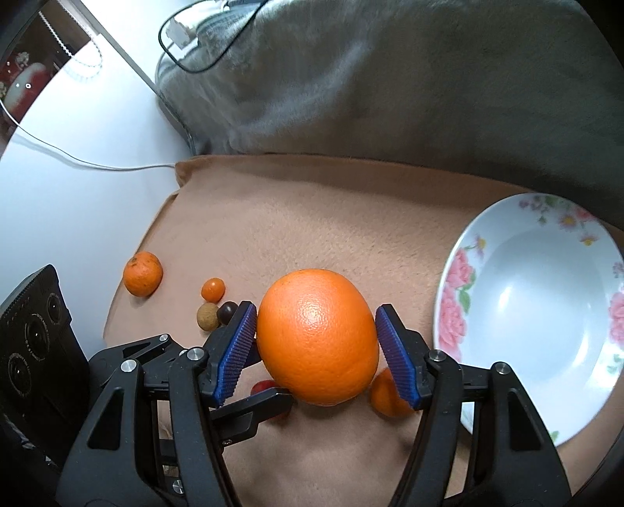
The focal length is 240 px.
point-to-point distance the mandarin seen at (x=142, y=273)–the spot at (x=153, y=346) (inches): 8.8
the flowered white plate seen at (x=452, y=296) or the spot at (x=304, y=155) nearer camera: flowered white plate seen at (x=452, y=296)
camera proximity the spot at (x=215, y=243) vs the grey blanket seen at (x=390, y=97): grey blanket seen at (x=390, y=97)
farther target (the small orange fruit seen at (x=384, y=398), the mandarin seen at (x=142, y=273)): mandarin
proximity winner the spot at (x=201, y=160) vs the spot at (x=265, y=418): spot at (x=265, y=418)
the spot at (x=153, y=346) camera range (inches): 4.8
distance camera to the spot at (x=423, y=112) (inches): 5.3
